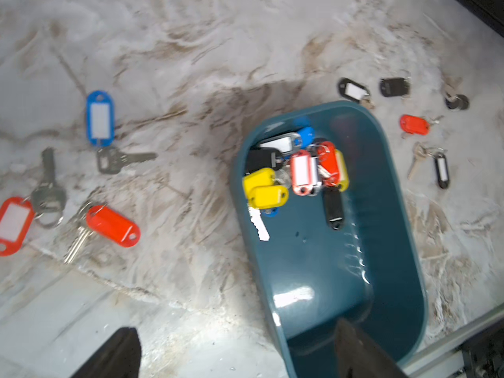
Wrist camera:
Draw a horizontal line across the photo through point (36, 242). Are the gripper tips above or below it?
below
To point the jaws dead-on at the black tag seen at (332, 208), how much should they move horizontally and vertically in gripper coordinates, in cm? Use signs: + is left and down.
-10.8, 7.0
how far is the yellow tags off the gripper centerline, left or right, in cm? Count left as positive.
-2.4
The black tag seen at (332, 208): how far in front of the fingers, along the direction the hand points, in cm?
20.0
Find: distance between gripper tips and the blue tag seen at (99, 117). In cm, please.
21.5
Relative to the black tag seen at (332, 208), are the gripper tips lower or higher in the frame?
lower
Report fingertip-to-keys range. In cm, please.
21.1
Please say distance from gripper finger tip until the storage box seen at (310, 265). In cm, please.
22.1
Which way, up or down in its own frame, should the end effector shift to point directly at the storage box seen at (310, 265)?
down
